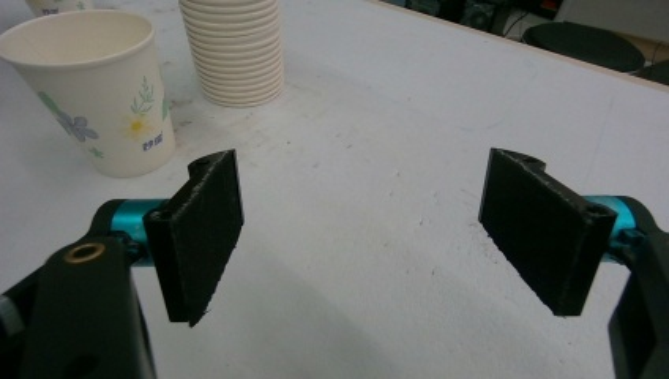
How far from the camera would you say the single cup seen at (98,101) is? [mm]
From where the picture was taken, the single cup seen at (98,101) is about 177 mm away.
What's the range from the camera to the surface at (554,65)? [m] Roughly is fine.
The surface at (554,65) sits 0.36 m from the camera.
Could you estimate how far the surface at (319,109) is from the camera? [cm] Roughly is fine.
From the viewpoint of this photo, the surface at (319,109) is 28 cm away.
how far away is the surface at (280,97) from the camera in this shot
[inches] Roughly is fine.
From the lens, the surface at (280,97) is about 12 in away.
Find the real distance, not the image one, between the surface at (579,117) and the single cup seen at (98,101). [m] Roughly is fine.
The straight-line distance between the surface at (579,117) and the single cup seen at (98,101) is 0.35 m.
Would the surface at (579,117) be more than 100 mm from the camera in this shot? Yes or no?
yes
